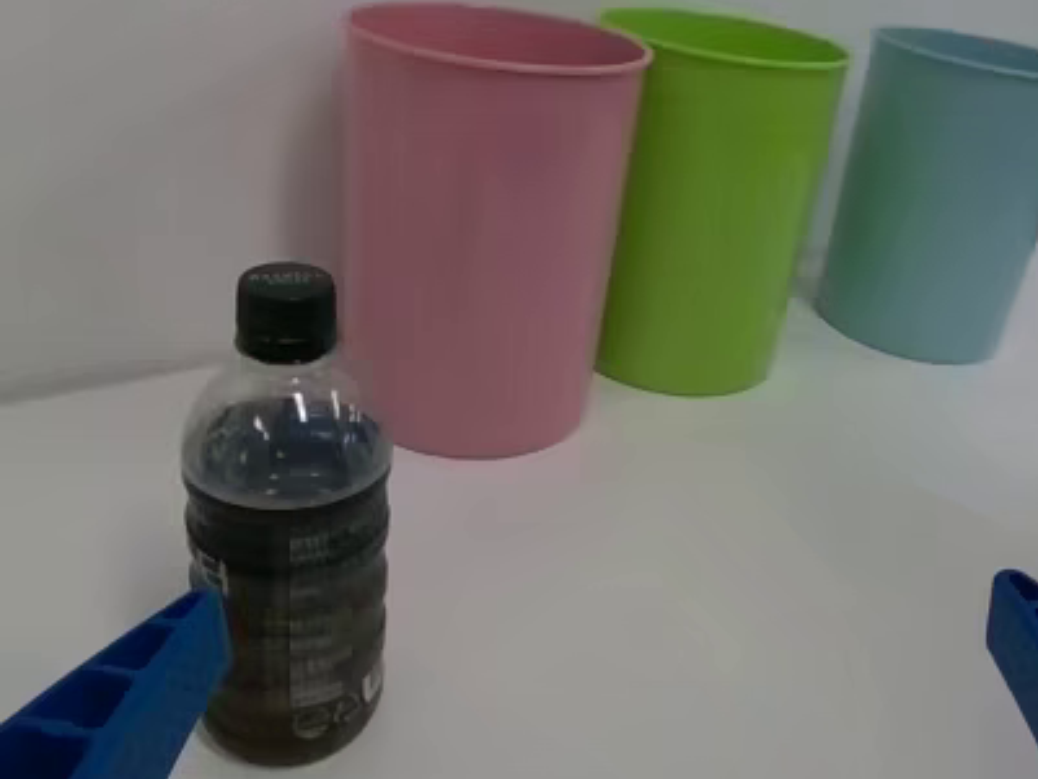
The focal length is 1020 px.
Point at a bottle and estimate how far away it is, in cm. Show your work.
Location: (291, 529)
Edge pixels: (185, 515), (389, 515)
Apparent span = 389 - 185 = 204 px
Actual span ≈ 6.6 cm
Depth = focal length × actual span / apparent span = 1020 × 6.6 / 204 = 33.0 cm
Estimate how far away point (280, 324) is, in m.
0.314
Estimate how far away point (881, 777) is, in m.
0.394
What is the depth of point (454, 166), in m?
0.491
